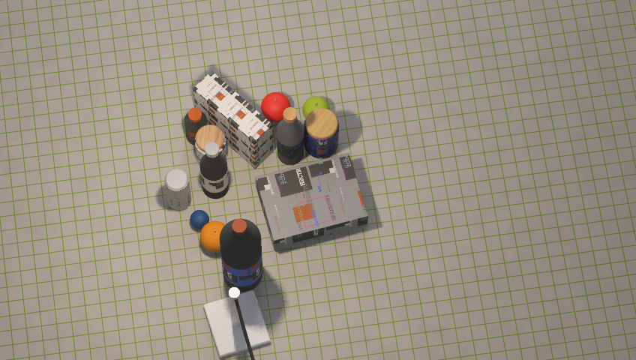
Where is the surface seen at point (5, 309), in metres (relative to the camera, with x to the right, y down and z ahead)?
(-0.684, 0.283, 4.822)

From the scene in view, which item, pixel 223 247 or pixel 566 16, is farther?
pixel 566 16

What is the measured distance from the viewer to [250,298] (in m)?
4.820

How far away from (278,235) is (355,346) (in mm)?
296

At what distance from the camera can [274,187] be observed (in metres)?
4.859

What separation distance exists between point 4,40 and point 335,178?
2.760 feet

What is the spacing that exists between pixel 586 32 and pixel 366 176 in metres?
0.623

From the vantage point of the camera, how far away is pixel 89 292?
4.837 meters

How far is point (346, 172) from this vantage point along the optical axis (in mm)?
4873

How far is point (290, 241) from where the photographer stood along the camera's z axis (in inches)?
191.04

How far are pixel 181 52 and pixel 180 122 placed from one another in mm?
174

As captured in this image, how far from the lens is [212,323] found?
479.9 cm

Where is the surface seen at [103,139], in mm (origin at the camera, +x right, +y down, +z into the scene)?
(-483, -90, 4965)

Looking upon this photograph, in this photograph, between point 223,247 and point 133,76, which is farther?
point 133,76

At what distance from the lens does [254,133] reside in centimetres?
479.7

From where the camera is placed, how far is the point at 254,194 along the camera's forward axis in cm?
492.2
